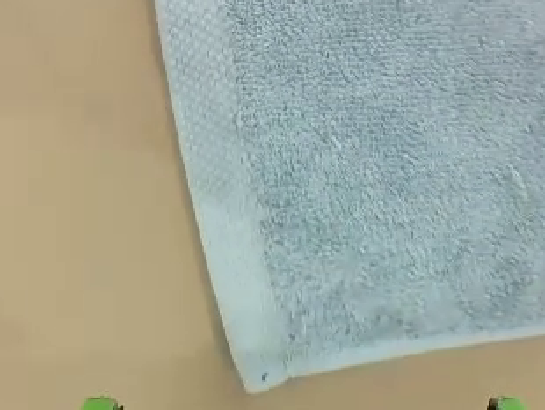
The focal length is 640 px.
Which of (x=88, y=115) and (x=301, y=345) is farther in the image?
(x=301, y=345)

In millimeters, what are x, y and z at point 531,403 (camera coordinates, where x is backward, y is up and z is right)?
(-213, -72, 96)

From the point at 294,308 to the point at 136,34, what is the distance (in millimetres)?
98

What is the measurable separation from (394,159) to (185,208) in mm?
65

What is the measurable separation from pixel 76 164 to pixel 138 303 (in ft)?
0.163

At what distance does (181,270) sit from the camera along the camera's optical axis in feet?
0.656

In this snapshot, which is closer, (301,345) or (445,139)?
(445,139)

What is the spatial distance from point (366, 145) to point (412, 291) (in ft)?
0.165

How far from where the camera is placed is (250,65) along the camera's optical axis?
17.9 centimetres

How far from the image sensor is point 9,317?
207 mm

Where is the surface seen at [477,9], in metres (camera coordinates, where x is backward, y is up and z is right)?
(-0.172, 0.057, 0.059)

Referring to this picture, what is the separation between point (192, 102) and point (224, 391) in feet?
0.326

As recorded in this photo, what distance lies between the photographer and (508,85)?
0.178 m

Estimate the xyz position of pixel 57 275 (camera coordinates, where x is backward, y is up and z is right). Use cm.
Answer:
(-20.2, -2.3, -7.1)

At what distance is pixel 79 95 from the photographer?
0.183 metres

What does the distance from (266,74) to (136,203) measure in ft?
0.183

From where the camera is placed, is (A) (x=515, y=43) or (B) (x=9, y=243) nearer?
(A) (x=515, y=43)

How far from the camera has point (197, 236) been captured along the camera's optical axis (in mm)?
196

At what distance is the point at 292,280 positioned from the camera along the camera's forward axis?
0.200 m

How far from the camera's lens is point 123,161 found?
0.621ft

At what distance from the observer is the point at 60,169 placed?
0.625 feet
